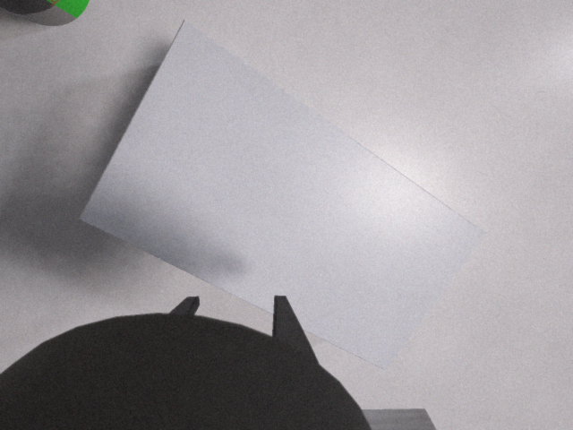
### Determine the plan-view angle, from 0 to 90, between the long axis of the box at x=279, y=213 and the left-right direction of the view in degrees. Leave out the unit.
32

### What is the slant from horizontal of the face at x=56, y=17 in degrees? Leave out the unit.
83

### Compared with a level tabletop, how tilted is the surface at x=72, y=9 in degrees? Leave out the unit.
83

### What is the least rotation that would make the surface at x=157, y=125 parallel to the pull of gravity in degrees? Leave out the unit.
90

